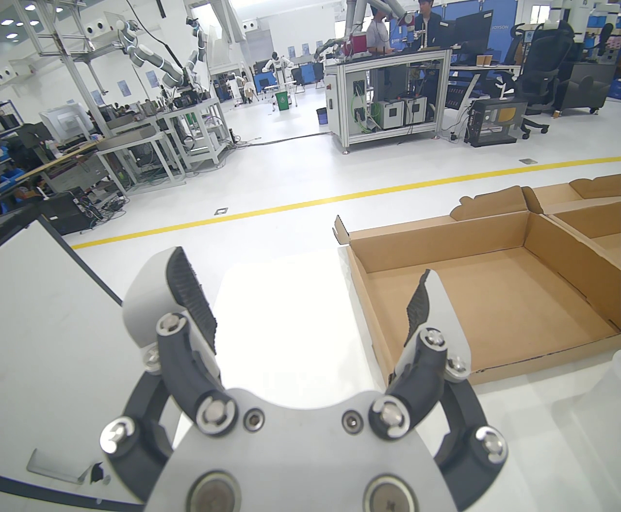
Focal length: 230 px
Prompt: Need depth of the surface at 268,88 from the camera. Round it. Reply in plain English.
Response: The surface at 268,88 sits about 5.9 m away.

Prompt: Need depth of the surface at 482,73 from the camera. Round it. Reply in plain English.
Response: The surface at 482,73 sits about 2.3 m away.

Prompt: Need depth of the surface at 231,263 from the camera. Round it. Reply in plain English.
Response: The surface at 231,263 sits about 1.6 m away.

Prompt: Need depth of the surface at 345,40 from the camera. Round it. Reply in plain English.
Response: The surface at 345,40 sits about 2.6 m away.

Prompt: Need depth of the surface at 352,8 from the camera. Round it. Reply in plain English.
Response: The surface at 352,8 sits about 2.5 m away.

